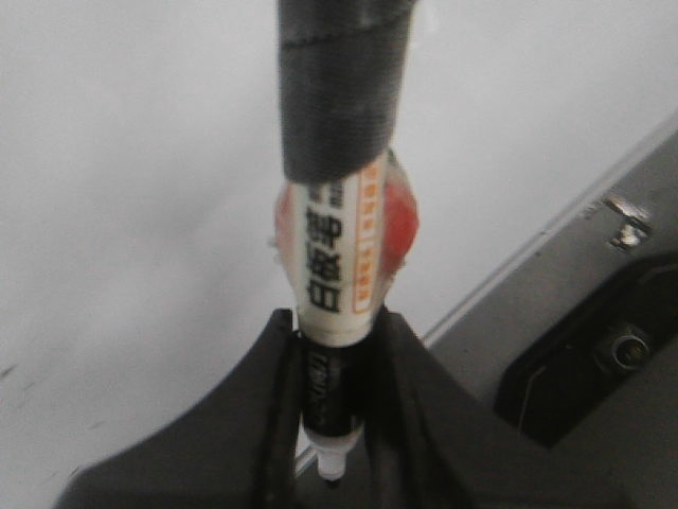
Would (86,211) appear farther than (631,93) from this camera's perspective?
No

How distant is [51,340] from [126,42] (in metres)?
0.119

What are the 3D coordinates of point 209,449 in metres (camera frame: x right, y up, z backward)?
(-0.017, -0.028, -0.066)

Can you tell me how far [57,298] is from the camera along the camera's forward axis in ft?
0.636

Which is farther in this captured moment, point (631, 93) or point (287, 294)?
point (631, 93)

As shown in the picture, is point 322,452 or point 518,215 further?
point 518,215

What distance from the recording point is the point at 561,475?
2.51 inches

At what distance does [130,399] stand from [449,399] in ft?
0.662

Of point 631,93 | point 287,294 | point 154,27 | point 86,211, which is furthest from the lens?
point 631,93

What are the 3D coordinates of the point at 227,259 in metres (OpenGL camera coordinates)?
(-0.049, -0.012, -0.226)

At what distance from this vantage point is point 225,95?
0.182m

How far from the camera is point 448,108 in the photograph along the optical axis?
244 millimetres

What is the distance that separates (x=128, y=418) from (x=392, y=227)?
20.5cm

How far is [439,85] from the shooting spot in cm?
23.3

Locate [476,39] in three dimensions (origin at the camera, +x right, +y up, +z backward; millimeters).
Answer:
(59, 83, -228)

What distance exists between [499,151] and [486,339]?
81.3 cm

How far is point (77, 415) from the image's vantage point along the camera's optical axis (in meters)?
0.230

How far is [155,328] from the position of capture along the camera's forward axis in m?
0.227

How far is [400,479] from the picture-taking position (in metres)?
0.081

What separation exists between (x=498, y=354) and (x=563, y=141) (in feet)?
2.593

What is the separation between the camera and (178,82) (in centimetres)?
17.1

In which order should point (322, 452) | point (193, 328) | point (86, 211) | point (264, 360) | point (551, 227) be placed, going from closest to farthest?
point (264, 360), point (322, 452), point (86, 211), point (193, 328), point (551, 227)

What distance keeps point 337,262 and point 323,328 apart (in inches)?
0.68
